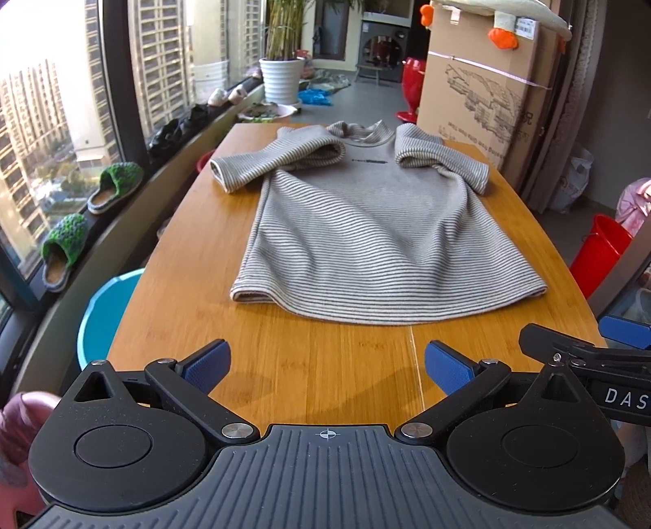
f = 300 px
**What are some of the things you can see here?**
striped shirt, table, slippers, potted plant, cardboard box, gripper

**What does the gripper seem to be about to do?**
It seems about to handle or fold the garment laid out in front of it.

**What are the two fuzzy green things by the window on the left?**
a pair of slippers

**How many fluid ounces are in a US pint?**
16 fluid ounces

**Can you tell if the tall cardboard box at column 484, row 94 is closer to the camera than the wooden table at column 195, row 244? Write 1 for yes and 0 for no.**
0

